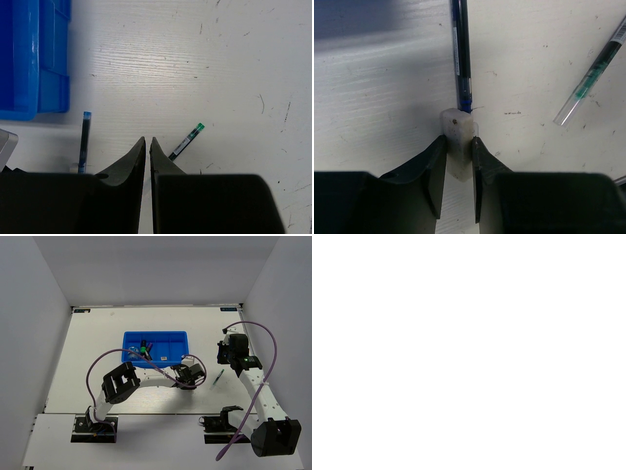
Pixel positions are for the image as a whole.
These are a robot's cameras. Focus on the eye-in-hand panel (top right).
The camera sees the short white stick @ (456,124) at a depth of 13.0 cm.
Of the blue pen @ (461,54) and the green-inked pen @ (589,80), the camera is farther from the green-inked pen.
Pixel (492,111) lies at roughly 15.6 cm from the camera.
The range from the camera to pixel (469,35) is 12.7 cm.
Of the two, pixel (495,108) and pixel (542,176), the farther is pixel (495,108).
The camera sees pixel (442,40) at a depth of 12.3 cm.
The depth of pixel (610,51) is 16.2 cm.
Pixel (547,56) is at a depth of 15.2 cm.
